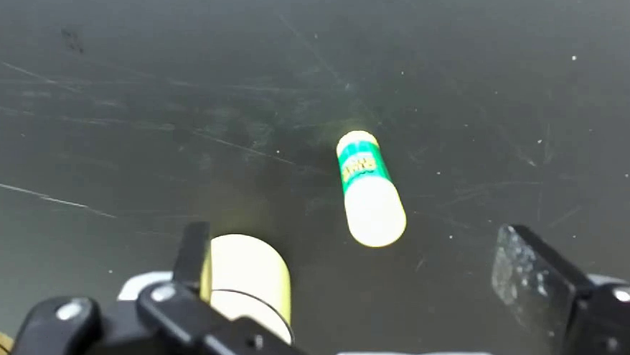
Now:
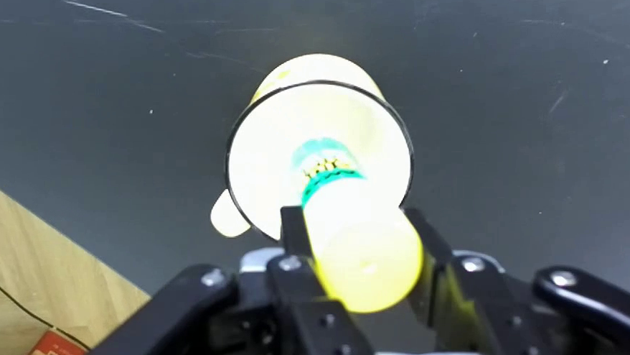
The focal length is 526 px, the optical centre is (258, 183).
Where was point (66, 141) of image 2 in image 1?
[45, 293]
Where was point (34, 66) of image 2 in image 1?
[18, 241]
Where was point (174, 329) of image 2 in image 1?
on the gripper
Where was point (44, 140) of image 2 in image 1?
[28, 292]
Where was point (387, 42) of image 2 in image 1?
[287, 224]
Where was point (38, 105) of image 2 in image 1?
[22, 267]
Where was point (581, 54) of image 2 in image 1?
[432, 232]
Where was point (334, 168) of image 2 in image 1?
out of view
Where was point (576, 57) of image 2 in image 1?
[429, 234]
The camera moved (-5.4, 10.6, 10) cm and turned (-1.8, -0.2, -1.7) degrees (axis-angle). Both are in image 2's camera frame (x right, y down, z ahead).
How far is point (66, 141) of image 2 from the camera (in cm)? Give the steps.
In image 1: (45, 293)
Lens distortion: small
Without the rotation = (45, 293) rotated by (1.8, 0.2, 1.7) degrees = (45, 269)
Shift in y = 269 - 141 = 128 px
Pixels from centre = 269 - 183 = 86 px
Depth = (focal length × move down - pixels from centre × move ahead) / shift = (526 × 10.6 - 86 × 10) / 128 = (5575.6 - 860) / 128 = 4715.6 / 128 = 36.8 cm
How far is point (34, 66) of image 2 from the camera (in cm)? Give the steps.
In image 1: (18, 241)
Lens distortion: small
Without the rotation = (18, 241) rotated by (1.8, 0.2, 1.7) degrees = (20, 217)
Shift in y = 217 - 66 = 151 px
Pixels from centre = 217 - 183 = 34 px
Depth = (focal length × move down - pixels from centre × move ahead) / shift = (526 × 10.6 - 34 × 10) / 151 = (5575.6 - 340) / 151 = 5235.6 / 151 = 34.7 cm
